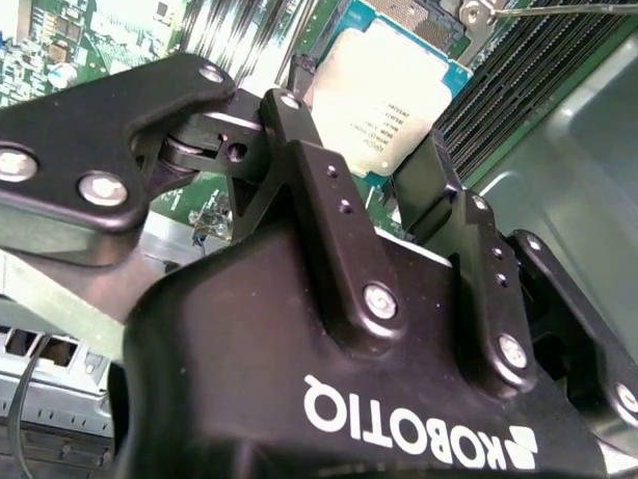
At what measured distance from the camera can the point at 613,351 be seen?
0.09m

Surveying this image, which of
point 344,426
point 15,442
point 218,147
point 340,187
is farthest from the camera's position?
point 15,442

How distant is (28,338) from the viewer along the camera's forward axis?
0.22 meters

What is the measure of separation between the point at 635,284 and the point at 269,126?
0.445 feet

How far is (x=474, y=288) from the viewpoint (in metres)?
0.08

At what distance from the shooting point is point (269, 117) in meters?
0.10

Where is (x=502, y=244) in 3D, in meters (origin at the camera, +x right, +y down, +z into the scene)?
(0.042, 0.001, 0.095)

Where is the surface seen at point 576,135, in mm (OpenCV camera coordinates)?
(119, -48, 189)

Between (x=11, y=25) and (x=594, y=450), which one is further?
(x=11, y=25)

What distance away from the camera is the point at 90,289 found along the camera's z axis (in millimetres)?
60

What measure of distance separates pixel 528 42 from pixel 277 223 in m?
0.17

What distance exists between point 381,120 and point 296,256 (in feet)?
0.25

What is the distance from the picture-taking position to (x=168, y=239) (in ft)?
0.93

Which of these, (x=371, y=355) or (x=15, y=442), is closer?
(x=371, y=355)

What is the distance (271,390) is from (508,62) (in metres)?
0.19

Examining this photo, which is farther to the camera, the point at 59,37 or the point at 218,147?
the point at 59,37

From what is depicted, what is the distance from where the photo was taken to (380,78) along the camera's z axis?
123 millimetres

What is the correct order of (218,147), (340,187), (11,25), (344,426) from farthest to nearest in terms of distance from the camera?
(11,25), (218,147), (340,187), (344,426)

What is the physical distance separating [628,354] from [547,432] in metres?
0.04

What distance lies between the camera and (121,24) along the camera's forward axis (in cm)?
17.5

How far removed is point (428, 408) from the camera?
2.37 inches

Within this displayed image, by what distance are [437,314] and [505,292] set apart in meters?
0.01

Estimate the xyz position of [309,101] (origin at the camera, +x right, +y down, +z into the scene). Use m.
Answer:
(-0.003, -0.041, 0.123)
